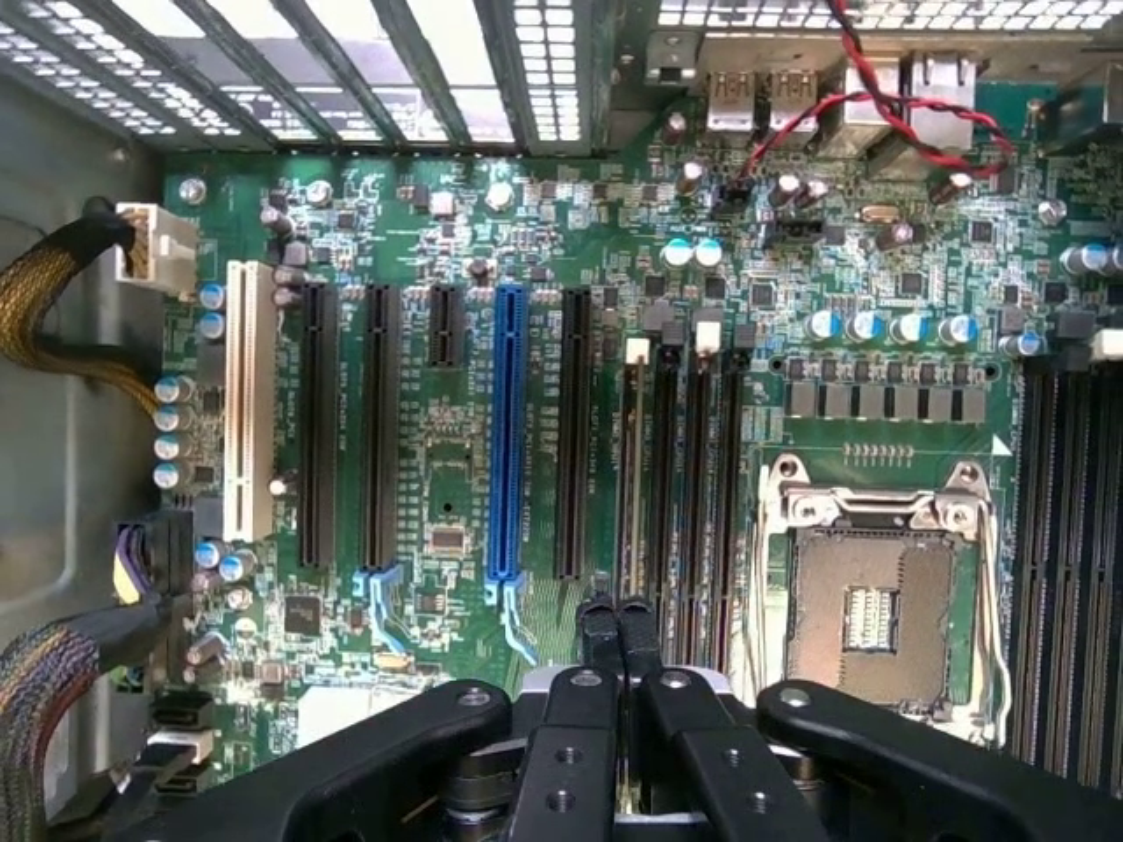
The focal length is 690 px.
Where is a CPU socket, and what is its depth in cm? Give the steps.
Location: (872, 606)
Edges: (750, 592), (996, 601)
Size in the image = √((996 - 750)² + (601 - 592)²) = 246 px
True size ≈ 7.6 cm
Depth = focal length × true size / size in the image = 690 × 7.6 / 246 = 21.3 cm
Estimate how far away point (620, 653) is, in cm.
13.2
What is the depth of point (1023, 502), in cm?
21.5
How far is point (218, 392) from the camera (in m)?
0.224
